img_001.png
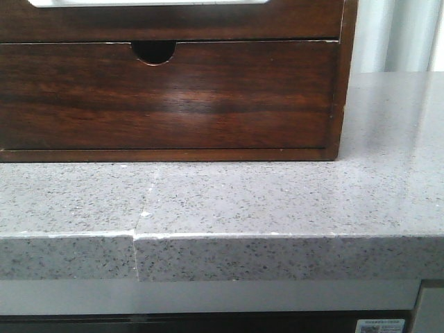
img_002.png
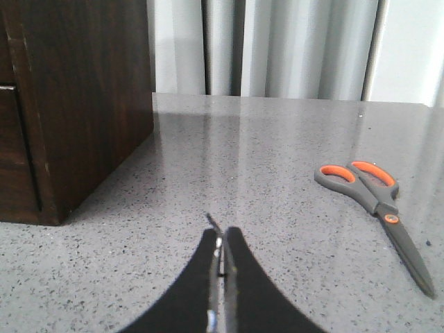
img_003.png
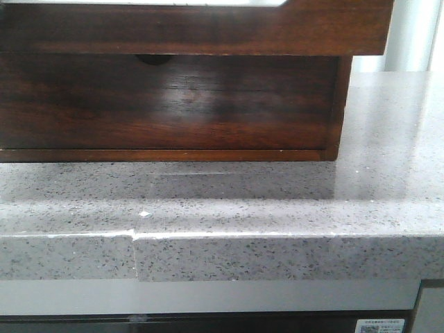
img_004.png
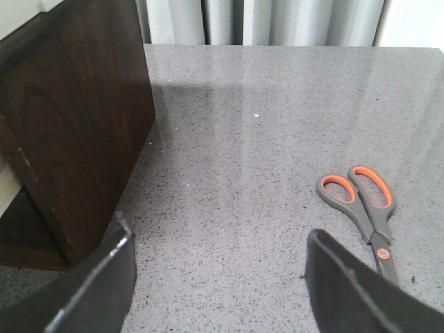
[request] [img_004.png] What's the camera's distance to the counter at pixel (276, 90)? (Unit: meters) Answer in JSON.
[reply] {"answer_m": 0.553}
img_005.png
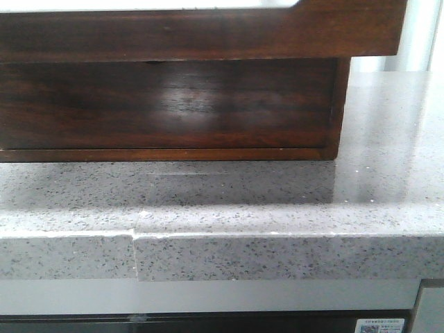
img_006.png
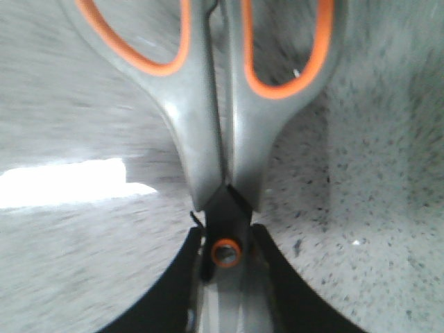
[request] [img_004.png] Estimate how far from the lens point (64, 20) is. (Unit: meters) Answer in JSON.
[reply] {"answer_m": 0.253}
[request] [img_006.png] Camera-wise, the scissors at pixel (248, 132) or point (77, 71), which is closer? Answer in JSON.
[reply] {"answer": "scissors at pixel (248, 132)"}
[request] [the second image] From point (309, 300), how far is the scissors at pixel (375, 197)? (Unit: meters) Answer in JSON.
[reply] {"answer_m": 0.149}
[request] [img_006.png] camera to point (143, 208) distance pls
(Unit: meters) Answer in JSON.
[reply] {"answer_m": 0.161}
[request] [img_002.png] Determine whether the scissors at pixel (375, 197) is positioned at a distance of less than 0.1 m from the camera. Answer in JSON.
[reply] {"answer": false}
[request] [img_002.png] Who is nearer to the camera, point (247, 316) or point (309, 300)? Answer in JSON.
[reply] {"answer": "point (247, 316)"}
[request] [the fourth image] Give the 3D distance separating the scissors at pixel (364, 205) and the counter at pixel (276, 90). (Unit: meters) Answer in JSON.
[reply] {"answer_m": 0.257}
